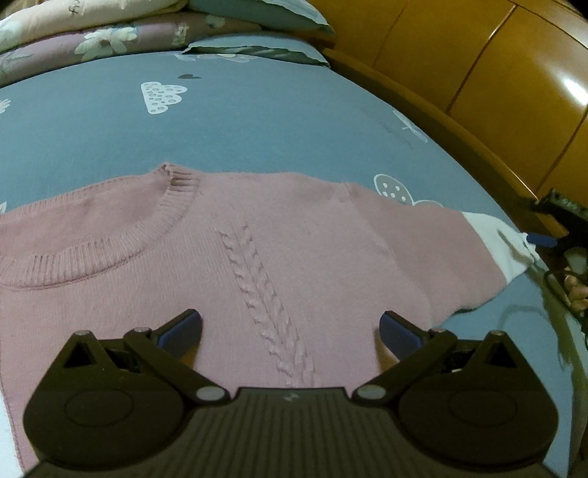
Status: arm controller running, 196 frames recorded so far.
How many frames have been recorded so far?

The status message says 196 frames have been recorded so far.

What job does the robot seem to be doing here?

Folding or spreading out a sweater

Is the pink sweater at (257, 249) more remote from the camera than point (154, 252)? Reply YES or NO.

YES.

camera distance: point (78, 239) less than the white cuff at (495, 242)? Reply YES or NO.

YES.

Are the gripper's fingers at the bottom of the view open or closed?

Open

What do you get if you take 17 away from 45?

Taking 17 away from 45 leaves 28.

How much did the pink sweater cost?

I can't tell the sweater's price from a photo.

